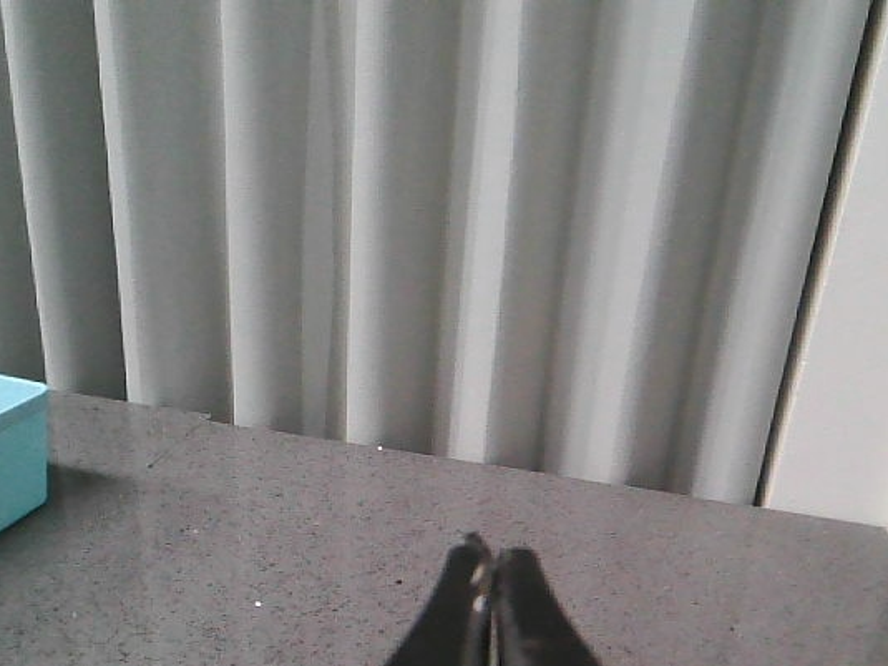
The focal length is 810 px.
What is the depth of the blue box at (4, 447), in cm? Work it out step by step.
Real span ~ 12.0 cm
Opposite edges: (4, 376), (4, 527)
Span in the image = 527 - 376 = 151 px
Depth = focal length * real span / span in the image = 810 * 12.0 / 151 = 64.4 cm
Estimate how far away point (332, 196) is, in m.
0.772
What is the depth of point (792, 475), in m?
0.768
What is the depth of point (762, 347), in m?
0.731
